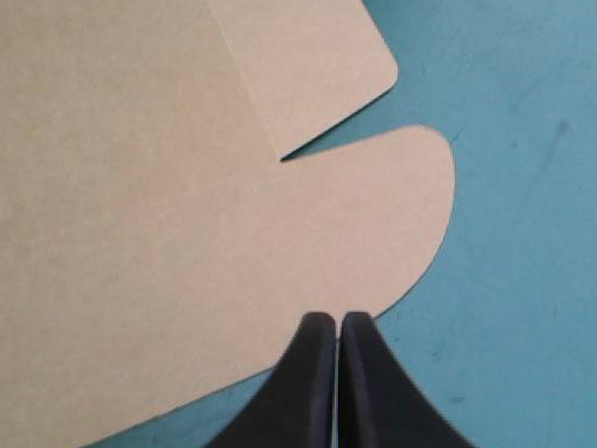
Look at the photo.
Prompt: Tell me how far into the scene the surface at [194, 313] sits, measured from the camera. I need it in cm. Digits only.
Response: 29.2

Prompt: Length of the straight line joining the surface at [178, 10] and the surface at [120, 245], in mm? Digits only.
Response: 161

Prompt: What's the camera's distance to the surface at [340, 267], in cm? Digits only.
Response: 30.9

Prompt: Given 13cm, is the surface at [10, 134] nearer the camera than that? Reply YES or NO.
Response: NO

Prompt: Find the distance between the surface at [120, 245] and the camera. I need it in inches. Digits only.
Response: 12.0

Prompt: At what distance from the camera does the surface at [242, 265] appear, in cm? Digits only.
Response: 30.4

